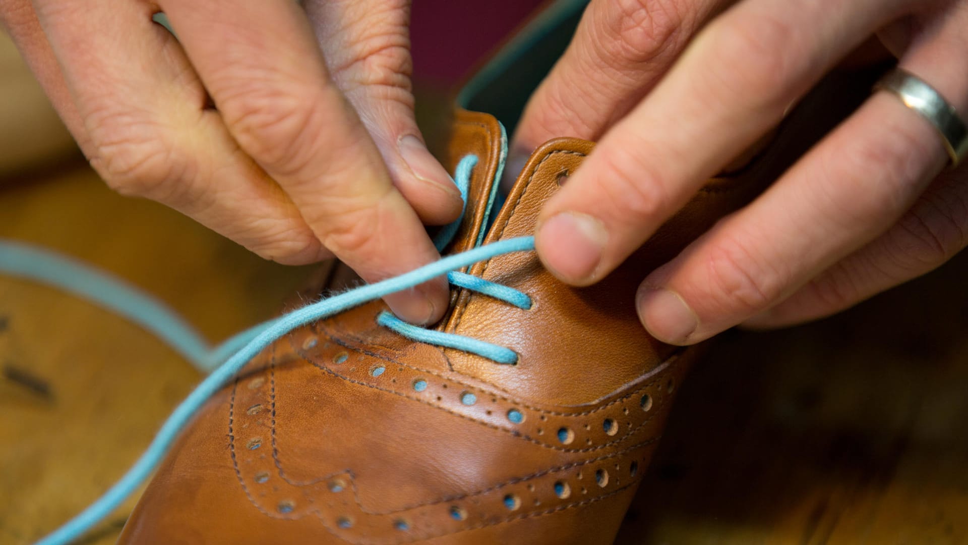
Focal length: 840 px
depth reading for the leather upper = 16 cm
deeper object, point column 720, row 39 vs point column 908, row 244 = point column 908, row 244
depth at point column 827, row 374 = 21 cm
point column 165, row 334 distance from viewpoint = 24 cm
